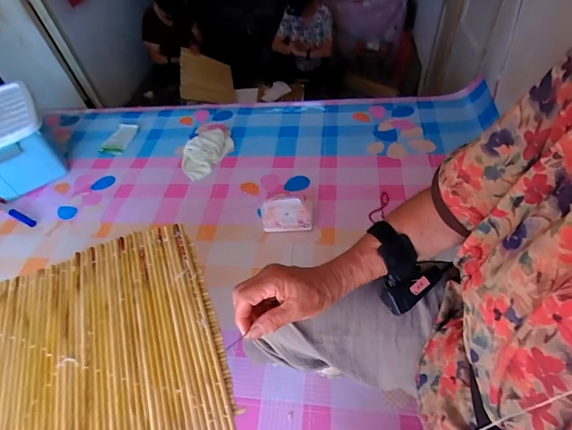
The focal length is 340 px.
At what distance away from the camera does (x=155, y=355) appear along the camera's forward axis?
0.549m

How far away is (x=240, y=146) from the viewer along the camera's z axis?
1239 millimetres

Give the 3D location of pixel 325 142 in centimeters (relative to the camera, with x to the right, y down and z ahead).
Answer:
(13.9, -25.6, 119.3)

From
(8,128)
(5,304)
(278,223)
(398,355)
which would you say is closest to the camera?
(398,355)

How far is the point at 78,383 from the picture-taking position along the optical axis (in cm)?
52.7

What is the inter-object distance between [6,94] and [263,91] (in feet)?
4.413

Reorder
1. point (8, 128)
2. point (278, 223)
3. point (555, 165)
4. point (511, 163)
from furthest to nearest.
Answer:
point (8, 128) > point (278, 223) > point (511, 163) > point (555, 165)

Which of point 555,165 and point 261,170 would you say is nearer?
point 555,165

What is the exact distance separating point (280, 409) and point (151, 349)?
319 mm

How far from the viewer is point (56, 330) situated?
1.890 feet

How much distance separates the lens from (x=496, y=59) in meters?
1.009

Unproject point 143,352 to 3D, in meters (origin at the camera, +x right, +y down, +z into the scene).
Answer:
(-0.233, 0.225, 0.553)

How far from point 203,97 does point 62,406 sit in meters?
2.035

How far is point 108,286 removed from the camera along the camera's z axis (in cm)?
63.1

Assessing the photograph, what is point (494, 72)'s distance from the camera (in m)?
1.026

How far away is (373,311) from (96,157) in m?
1.240

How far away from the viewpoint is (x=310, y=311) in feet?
1.156

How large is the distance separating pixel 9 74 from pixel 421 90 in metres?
2.388

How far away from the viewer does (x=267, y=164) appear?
116.4cm

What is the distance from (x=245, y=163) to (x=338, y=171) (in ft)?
1.045

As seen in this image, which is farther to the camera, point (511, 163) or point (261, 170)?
point (261, 170)

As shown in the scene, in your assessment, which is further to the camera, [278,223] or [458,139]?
[458,139]

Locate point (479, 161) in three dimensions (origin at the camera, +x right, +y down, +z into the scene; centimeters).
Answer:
(16.9, -4.7, 29.6)
